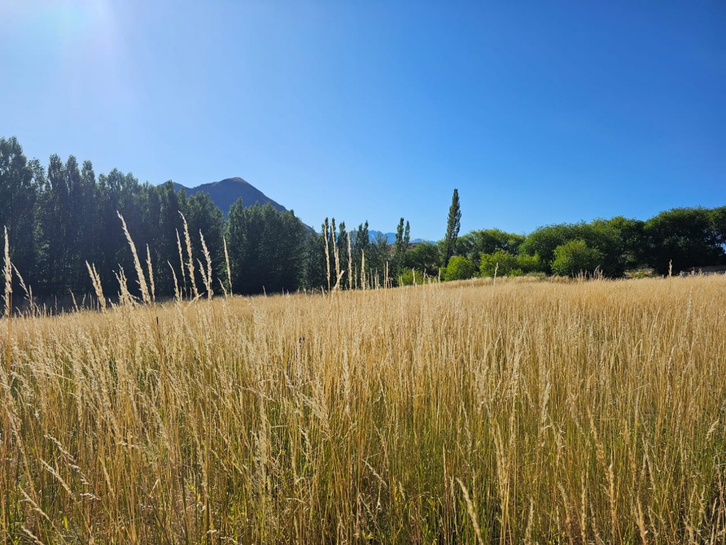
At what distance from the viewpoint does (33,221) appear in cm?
2245

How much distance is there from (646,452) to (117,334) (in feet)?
6.79

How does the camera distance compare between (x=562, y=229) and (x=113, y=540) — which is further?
(x=562, y=229)

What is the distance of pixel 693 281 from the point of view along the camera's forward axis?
7832 mm

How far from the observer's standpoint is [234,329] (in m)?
2.86

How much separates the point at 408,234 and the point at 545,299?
32602mm

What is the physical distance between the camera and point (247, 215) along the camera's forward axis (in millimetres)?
30672

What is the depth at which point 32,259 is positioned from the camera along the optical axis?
2127cm

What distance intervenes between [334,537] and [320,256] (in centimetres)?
3011

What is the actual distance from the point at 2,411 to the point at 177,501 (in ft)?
4.61

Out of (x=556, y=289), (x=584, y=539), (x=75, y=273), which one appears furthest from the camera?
(x=75, y=273)

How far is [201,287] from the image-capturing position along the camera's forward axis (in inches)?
891

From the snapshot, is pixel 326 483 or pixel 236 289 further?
pixel 236 289

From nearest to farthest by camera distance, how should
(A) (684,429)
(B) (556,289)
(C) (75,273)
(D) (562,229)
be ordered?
(A) (684,429) → (B) (556,289) → (C) (75,273) → (D) (562,229)

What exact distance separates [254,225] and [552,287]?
86.0ft

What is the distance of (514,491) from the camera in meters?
1.16

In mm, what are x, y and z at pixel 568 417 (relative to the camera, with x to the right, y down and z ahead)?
(1117, 791, 1848)

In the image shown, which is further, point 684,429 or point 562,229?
point 562,229

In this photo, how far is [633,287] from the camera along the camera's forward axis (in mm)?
7801

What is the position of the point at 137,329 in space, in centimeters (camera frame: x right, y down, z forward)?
(-105, 26, 158)

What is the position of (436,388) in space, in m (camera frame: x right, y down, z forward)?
(0.45, 0.71, 2.06)

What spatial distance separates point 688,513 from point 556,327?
1.46 meters

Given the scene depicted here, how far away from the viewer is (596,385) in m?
2.57
